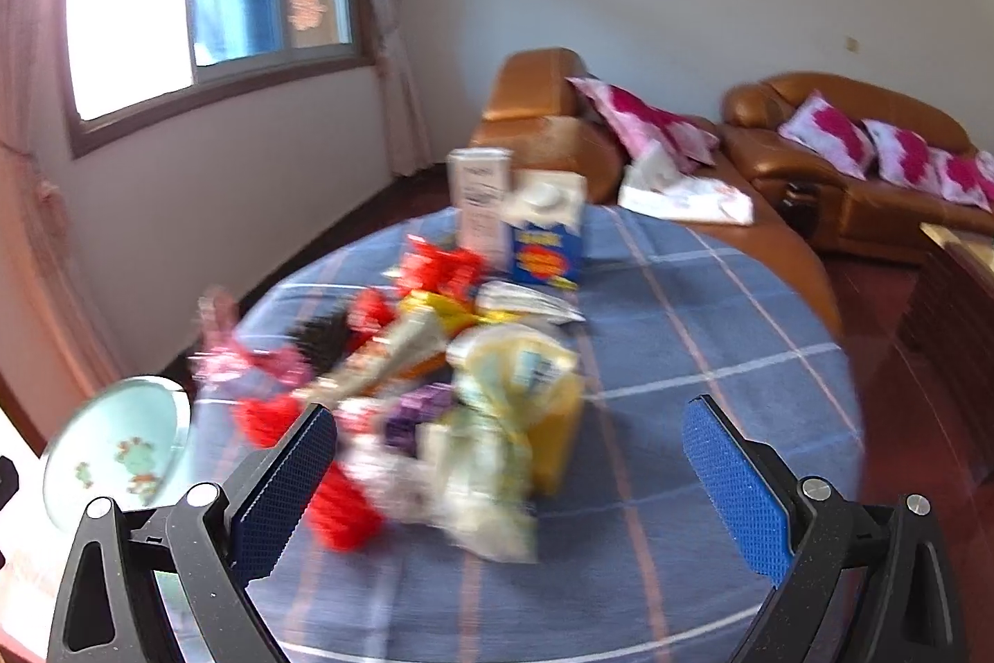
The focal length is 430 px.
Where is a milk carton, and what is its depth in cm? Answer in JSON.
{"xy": [543, 214], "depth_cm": 41.2}
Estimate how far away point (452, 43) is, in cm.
239.0
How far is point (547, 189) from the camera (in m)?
0.409
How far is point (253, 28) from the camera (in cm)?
139.7
